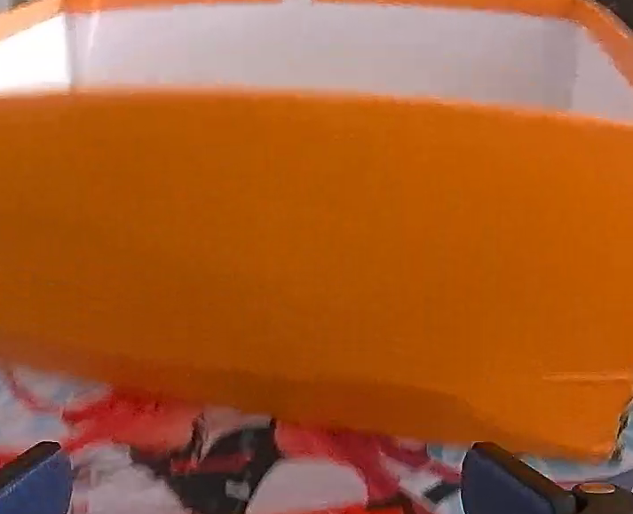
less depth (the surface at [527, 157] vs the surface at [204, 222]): the surface at [527, 157]
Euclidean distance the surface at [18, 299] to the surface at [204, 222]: 3.0 inches
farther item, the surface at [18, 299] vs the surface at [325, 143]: the surface at [18, 299]
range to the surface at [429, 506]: 6.7 inches
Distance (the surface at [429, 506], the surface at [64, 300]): 4.8 inches
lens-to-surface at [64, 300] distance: 7.4 inches
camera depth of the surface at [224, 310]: 6.9 inches
